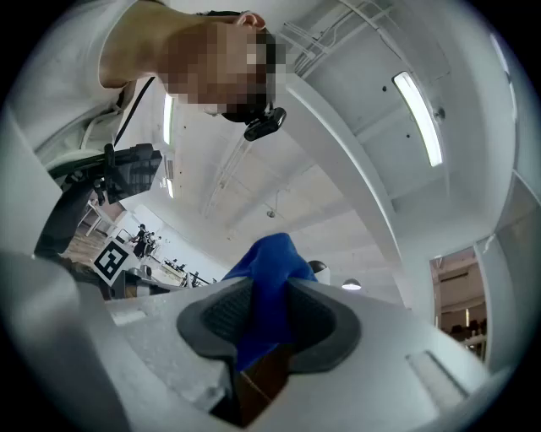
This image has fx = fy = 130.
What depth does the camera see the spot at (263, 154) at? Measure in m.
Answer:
It's roughly 2.522 meters from the lens.
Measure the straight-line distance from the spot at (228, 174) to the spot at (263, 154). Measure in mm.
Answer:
That's roughly 1149 millimeters.
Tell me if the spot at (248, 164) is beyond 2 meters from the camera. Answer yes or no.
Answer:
Yes.
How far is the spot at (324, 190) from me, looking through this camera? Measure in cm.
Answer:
It's roughly 264.9 centimeters from the lens.
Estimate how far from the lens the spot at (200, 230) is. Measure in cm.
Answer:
It's 519.8 centimeters away.
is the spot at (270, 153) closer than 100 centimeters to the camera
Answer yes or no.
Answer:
No.
